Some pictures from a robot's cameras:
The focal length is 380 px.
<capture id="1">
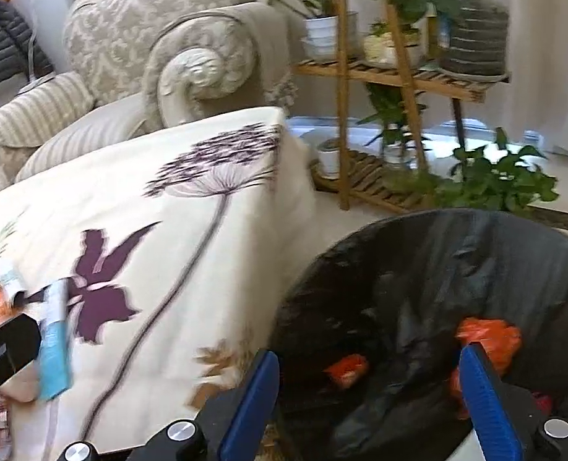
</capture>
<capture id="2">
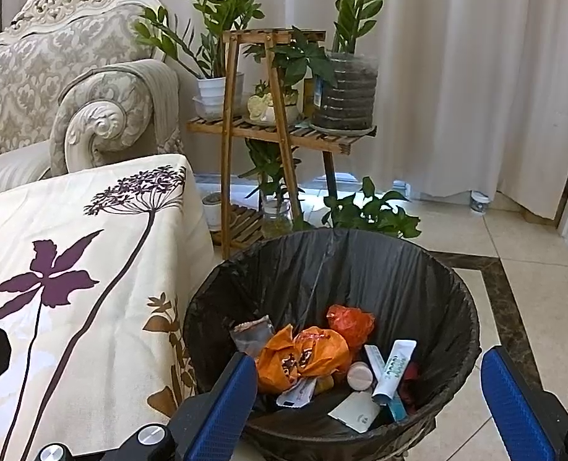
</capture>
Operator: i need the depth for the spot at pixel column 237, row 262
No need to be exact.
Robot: It's roughly 0.42 m from the lens.
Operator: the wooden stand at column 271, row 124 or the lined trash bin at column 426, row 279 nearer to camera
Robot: The lined trash bin, by the look of it.
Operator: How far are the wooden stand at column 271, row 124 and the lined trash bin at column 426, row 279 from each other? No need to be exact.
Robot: That's roughly 0.77 m.
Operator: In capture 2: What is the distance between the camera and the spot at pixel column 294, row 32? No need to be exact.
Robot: 0.88 m.
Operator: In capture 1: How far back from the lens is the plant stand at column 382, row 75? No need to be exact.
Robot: Roughly 0.85 m.
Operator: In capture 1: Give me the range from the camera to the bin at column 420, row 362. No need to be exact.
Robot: The bin at column 420, row 362 sits about 0.27 m away.
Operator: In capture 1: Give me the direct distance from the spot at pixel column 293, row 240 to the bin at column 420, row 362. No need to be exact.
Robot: About 0.15 m, straight-line.
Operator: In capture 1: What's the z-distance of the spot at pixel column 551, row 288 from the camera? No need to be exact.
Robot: I'd say 0.25 m.
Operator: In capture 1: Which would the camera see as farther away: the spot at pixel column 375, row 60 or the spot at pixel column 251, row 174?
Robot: It would be the spot at pixel column 375, row 60.
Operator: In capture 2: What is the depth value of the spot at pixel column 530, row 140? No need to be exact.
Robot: Roughly 1.35 m.
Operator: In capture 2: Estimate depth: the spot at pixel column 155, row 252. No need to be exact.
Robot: It's about 0.29 m away.
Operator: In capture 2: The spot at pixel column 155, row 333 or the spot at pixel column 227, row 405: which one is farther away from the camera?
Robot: The spot at pixel column 155, row 333.
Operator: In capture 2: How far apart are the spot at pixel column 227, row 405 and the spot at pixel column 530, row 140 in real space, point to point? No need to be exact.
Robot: roughly 1.70 m
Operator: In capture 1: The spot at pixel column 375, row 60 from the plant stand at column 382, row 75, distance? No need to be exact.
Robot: 0.06 m
